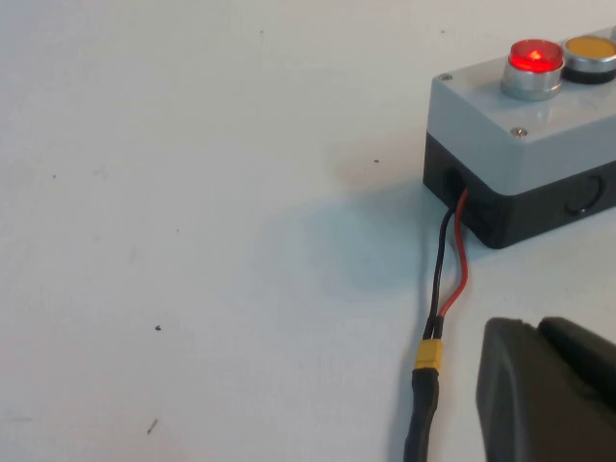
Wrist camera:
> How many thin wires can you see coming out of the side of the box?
Two thin wires come out of the box.
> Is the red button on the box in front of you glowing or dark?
The red button is glowing.
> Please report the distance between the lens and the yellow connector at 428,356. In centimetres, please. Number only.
24.8
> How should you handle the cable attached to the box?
Gently, without tugging on its wires.
